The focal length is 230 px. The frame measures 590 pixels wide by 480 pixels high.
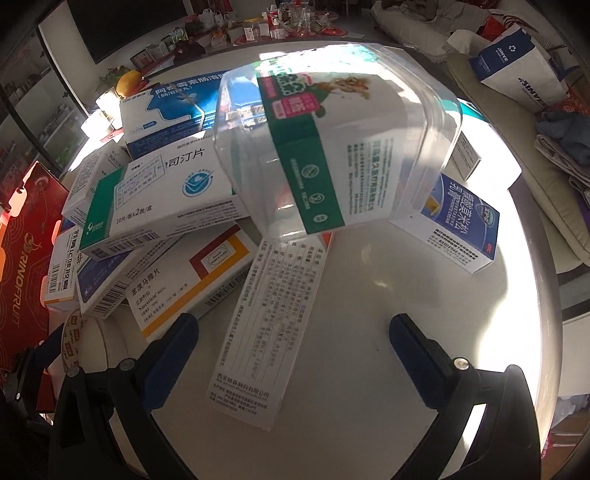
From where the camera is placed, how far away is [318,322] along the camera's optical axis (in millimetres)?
117

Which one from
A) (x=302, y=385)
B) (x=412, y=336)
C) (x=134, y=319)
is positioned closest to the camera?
(x=412, y=336)

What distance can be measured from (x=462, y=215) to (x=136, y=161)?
0.663 feet

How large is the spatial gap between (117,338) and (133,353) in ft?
0.068

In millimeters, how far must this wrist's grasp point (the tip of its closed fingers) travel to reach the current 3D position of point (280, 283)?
32

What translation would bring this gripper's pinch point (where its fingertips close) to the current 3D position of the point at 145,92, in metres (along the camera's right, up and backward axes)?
(-0.141, 0.183, -0.010)

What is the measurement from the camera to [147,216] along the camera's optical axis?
9.0 cm

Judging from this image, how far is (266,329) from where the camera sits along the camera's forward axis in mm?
100

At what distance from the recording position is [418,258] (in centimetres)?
12.5

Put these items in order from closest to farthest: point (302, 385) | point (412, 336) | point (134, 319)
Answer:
1. point (412, 336)
2. point (302, 385)
3. point (134, 319)

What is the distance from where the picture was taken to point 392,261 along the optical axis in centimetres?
12.6

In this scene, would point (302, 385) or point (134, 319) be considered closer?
point (302, 385)

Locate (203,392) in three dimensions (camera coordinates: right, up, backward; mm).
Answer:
(-53, -84, -105)

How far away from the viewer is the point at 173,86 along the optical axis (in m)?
0.150

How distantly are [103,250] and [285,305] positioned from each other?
0.109 meters

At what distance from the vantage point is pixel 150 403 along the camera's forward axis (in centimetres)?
5.3

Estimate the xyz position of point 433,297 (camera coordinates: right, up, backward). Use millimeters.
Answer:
(83, -29, -114)

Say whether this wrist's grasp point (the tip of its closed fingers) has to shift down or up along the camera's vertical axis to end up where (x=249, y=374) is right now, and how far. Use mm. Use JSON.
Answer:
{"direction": "down", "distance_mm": 23}

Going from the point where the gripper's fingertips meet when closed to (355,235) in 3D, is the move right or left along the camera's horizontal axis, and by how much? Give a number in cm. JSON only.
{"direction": "right", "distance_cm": 3.6}

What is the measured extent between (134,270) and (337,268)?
0.121m

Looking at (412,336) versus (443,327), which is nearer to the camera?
(412,336)

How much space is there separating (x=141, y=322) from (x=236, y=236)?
3.06 inches

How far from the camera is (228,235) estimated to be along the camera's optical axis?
4.83 inches

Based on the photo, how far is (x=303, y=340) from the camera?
0.114m

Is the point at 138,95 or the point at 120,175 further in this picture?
the point at 138,95

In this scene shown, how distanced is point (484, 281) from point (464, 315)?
3.1 centimetres

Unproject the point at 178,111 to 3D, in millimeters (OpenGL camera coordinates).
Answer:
(-92, 108, -139)
